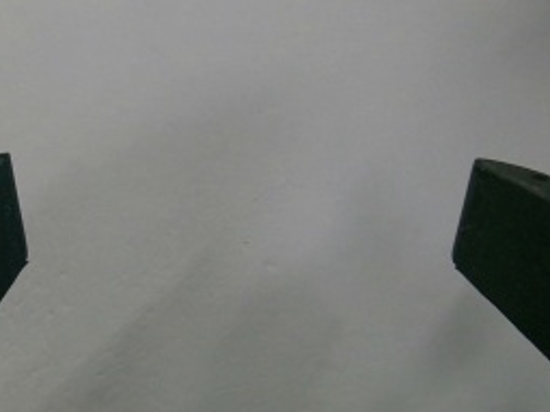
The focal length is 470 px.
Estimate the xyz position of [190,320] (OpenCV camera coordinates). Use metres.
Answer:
(-0.024, 0.032, 0.130)

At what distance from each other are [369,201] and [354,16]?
3.28 inches

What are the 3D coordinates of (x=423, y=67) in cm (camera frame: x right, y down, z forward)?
(5.2, -5.0, 17.4)

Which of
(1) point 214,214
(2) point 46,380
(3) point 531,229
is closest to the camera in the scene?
(3) point 531,229

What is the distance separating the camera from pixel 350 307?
133mm

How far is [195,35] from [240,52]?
2.2 cm

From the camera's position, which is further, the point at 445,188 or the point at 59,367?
the point at 445,188

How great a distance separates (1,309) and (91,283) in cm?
2.8

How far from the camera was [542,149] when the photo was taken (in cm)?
15.7

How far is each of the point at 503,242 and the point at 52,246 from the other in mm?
121

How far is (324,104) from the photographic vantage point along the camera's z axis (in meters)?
0.166

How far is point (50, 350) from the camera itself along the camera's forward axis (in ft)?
0.408

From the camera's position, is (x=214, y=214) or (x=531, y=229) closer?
(x=531, y=229)

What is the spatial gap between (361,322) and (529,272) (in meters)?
0.055

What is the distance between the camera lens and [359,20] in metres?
0.186

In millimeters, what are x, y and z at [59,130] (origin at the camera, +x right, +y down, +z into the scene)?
(-79, -28, 161)

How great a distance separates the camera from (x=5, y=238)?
83 mm

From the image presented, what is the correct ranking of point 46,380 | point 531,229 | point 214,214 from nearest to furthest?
point 531,229, point 46,380, point 214,214

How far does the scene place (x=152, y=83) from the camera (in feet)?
0.563

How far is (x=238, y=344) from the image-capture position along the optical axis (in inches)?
5.00

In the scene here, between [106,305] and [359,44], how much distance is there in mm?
130

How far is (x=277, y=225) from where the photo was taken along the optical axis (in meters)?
0.144

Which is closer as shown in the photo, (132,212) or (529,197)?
(529,197)
